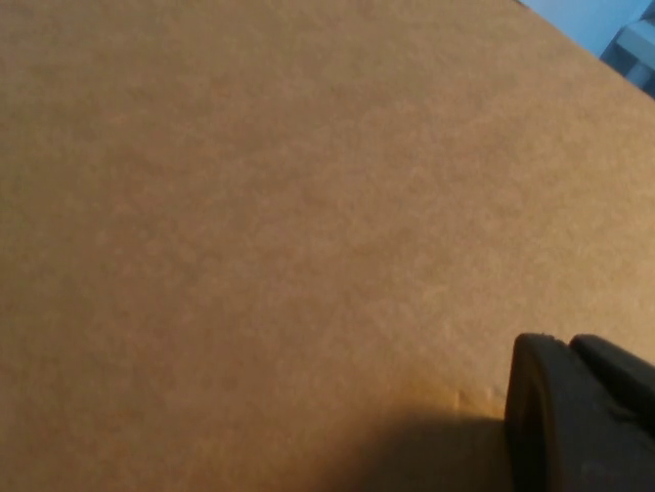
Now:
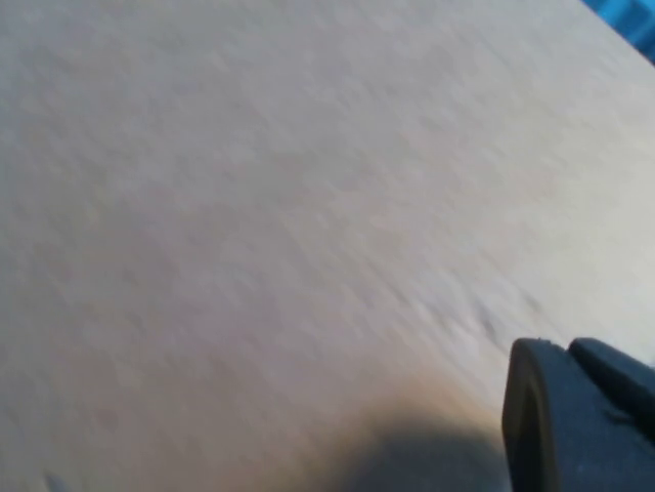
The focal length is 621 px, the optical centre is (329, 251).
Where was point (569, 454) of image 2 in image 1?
on the gripper
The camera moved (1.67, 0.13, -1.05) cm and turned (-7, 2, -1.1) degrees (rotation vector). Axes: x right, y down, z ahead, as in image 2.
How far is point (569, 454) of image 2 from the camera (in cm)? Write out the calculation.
Match in image 1: it moves with the camera, so can't triangulate
Depth by eye ≈ 7.8 cm
